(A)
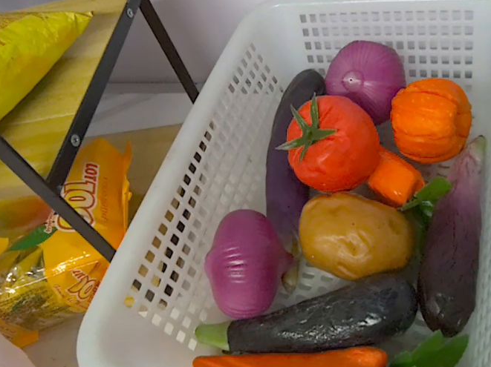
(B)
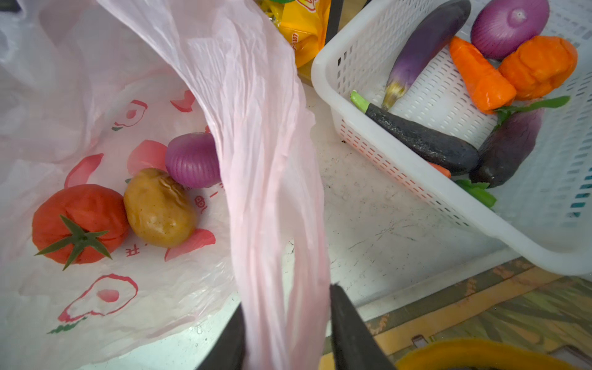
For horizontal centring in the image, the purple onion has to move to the right.
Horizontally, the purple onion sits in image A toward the right.
